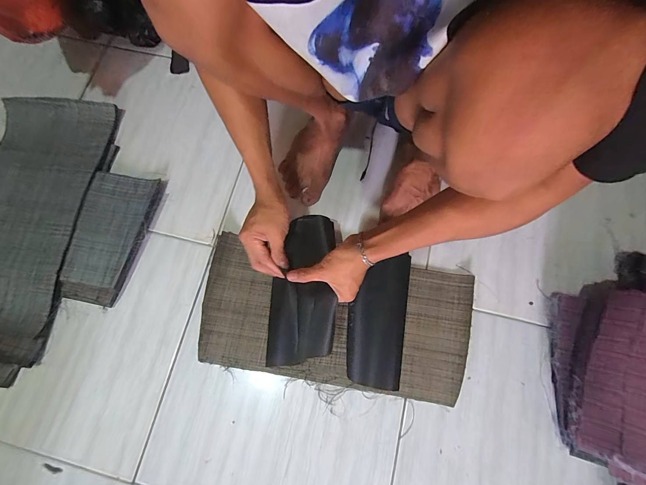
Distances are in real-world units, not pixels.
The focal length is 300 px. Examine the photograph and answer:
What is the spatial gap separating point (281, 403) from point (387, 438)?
0.182 meters

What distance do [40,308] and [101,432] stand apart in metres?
0.247

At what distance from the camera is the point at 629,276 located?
0.528m

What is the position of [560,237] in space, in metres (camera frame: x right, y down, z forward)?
(0.451, -0.010, 0.579)

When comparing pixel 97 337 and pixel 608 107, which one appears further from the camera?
pixel 97 337

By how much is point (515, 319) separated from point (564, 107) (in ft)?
1.612

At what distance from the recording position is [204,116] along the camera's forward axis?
662mm

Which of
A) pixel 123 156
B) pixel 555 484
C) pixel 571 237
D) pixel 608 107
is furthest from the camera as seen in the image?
pixel 123 156

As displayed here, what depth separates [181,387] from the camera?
51.8cm

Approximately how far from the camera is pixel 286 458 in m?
0.491

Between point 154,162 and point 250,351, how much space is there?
437 mm

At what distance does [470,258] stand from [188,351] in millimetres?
537

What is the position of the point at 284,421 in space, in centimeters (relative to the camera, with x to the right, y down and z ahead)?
(-6.4, 29.6, 50.4)

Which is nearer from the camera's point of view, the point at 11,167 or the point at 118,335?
the point at 118,335

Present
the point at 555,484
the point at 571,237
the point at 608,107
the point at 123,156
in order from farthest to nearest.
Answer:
1. the point at 123,156
2. the point at 571,237
3. the point at 555,484
4. the point at 608,107

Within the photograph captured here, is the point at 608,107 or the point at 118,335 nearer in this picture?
the point at 608,107

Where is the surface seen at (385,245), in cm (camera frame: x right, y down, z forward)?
(8.3, 0.4, 40.7)

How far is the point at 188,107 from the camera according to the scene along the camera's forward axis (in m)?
0.675

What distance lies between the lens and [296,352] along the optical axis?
438 mm

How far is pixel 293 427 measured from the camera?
1.647 ft

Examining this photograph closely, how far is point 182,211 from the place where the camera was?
1.970 ft

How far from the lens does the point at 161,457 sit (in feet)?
1.623

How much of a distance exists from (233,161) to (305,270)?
0.326 m
